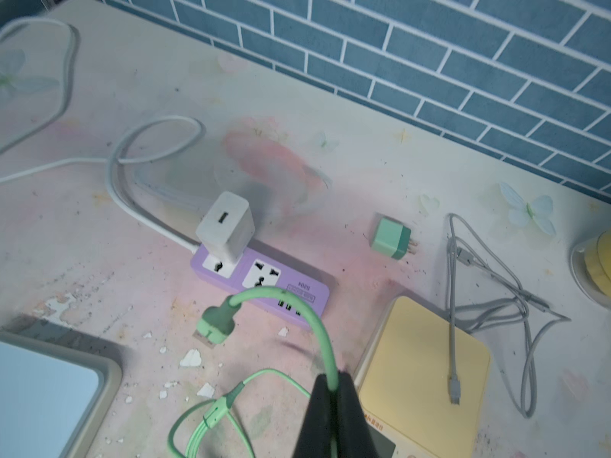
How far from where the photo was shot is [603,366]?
323 mm

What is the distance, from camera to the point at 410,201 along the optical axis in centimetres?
41.6

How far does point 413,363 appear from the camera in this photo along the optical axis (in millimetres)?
275

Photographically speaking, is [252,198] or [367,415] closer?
[367,415]

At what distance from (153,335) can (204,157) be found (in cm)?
23.9

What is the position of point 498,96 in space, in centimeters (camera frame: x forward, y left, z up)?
(39.7, -31.4, 20.0)

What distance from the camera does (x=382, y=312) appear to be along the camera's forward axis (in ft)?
1.074

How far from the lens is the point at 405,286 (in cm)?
35.0

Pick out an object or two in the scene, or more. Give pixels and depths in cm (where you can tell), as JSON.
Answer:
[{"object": "tangled grey cable", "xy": [485, 278]}, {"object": "green cable", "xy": [217, 321]}, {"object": "loose green adapter", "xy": [392, 237], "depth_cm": 35.2}, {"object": "white charger", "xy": [227, 226], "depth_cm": 26.8}]

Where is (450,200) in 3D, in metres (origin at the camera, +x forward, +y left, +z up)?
(0.425, -0.251, 0.045)

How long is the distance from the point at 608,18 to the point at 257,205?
1.595 ft

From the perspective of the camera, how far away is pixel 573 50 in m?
0.318

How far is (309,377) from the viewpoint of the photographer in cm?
29.0

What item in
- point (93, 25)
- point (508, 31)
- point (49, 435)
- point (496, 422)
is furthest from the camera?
point (93, 25)

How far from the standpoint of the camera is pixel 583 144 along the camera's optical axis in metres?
0.387

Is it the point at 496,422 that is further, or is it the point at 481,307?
the point at 481,307

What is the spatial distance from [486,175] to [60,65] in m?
0.743

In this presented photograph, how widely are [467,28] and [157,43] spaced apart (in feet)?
1.731
